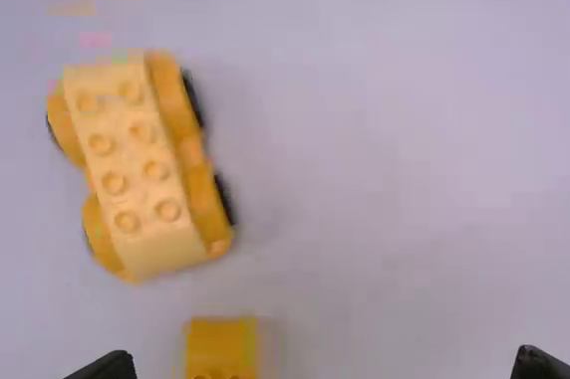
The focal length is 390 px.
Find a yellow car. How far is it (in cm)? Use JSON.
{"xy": [125, 120], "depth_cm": 14.9}
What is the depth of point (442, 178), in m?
0.209
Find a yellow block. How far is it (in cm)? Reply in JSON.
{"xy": [220, 344], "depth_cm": 17.2}
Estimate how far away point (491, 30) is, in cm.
21.3
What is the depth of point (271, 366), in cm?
19.6
